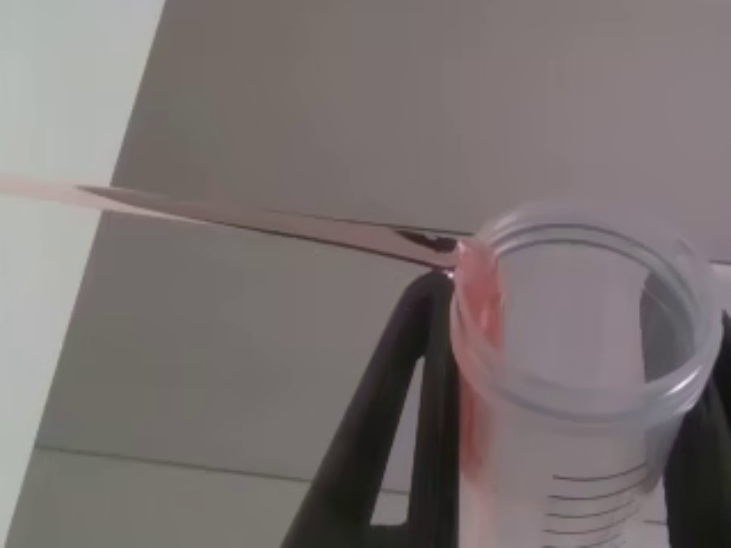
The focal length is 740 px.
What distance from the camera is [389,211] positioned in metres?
1.16

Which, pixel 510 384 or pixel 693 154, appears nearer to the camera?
pixel 510 384

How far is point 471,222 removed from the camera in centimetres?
113.5

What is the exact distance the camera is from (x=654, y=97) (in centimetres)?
104.1

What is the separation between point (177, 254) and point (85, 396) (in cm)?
24.0

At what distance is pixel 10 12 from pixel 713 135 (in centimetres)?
98.8

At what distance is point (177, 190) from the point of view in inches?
47.98

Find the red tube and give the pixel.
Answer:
(567,423)

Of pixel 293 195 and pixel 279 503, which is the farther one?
pixel 293 195

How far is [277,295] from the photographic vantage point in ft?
3.73

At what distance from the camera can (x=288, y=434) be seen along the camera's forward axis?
105.2 centimetres

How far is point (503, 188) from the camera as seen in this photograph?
43.82 inches

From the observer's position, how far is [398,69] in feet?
3.62

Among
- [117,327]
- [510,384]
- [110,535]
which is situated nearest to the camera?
[510,384]

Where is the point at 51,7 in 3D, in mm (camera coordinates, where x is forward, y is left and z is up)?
(312, 116, 100)

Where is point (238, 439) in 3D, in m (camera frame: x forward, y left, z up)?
(1.058, 0.171, -0.231)

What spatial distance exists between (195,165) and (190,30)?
7.59 inches

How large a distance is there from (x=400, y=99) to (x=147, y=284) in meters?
0.46
